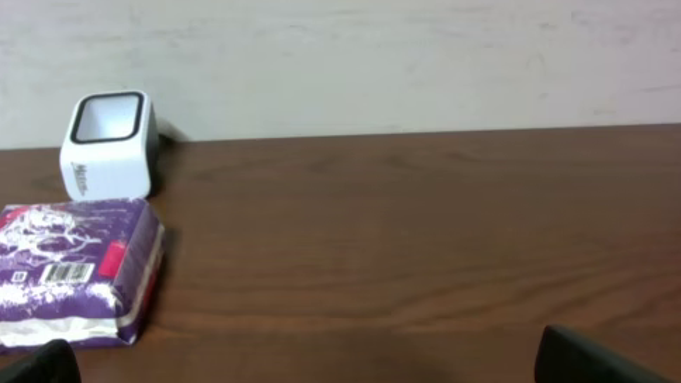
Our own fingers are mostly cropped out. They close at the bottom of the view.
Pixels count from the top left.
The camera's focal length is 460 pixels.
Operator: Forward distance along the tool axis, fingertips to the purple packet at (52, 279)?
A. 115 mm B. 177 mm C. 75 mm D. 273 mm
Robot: B.
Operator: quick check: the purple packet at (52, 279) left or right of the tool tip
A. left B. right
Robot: A.
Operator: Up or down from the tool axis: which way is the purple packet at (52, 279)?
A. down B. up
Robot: A.
